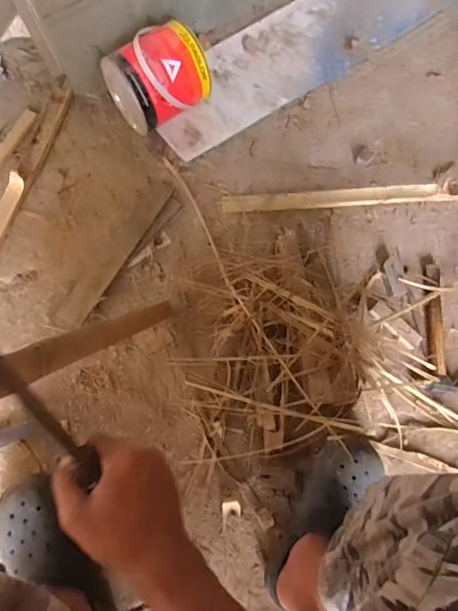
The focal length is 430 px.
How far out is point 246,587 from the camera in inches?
26.72

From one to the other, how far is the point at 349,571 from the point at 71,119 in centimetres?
95.6

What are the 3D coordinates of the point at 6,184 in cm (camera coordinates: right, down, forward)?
(-44.7, -24.3, 87.2)

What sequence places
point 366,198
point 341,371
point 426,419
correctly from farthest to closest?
1. point 366,198
2. point 426,419
3. point 341,371

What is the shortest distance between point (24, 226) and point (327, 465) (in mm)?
712

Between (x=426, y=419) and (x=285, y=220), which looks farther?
(x=285, y=220)

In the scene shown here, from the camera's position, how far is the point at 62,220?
864 millimetres

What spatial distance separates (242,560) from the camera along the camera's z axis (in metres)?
0.692

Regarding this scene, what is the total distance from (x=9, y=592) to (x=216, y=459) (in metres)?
0.387

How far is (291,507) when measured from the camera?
707mm

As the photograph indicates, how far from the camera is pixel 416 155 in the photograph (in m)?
0.958

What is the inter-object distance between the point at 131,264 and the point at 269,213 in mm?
291

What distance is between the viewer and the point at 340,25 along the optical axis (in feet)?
3.431

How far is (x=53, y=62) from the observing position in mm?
918

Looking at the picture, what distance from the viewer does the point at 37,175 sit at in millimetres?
888

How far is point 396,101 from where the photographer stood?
1000mm

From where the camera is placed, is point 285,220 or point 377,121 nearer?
point 285,220

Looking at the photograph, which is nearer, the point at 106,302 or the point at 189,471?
the point at 189,471

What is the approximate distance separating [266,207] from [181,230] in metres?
0.177

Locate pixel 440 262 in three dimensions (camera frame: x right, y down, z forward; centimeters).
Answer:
(42.2, -8.5, 86.4)

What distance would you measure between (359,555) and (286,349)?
0.320m

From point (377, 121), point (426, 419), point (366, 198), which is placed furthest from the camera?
point (377, 121)

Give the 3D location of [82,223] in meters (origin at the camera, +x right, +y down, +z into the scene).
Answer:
(-0.291, -0.164, 0.865)
